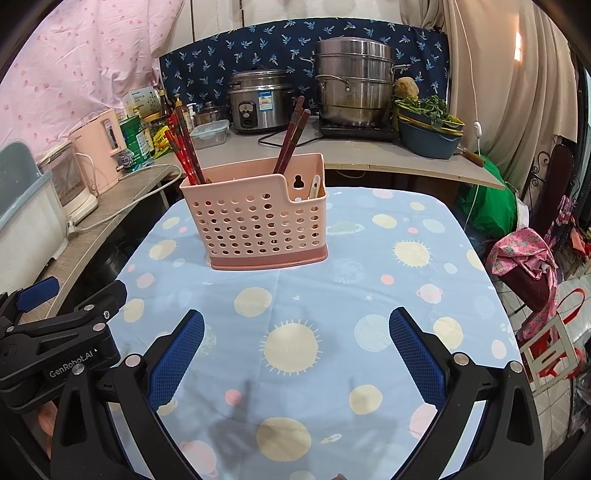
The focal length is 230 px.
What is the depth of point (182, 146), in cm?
27.0
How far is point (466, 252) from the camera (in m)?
0.33
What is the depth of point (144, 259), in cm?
38.0
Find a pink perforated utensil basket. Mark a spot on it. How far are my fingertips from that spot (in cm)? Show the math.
Where the fingertips would meet: pixel (299, 311), depth ≈ 12.9 cm
Pink perforated utensil basket: pixel (255, 217), depth ≈ 29.0 cm
Forward = object depth - fingertip depth = 29.0 - 12.9 = 16.1 cm
Right of the fingertips ≈ -5.5 cm
Down from the fingertips ≈ -7.6 cm
Straight-line distance = √(forward² + right² + down²) = √(16.1² + (-5.5)² + (-7.6)²) = 18.6 cm
